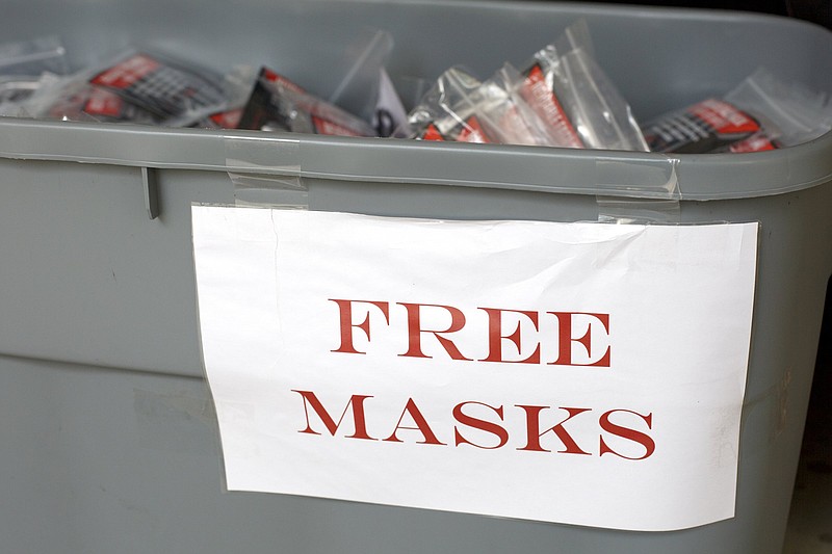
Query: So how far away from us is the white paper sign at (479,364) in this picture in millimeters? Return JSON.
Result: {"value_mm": 808}
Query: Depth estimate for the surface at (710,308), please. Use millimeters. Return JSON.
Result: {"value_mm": 777}
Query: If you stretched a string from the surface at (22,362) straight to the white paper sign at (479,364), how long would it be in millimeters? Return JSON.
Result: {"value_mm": 259}
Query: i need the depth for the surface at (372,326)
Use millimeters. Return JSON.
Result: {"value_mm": 808}
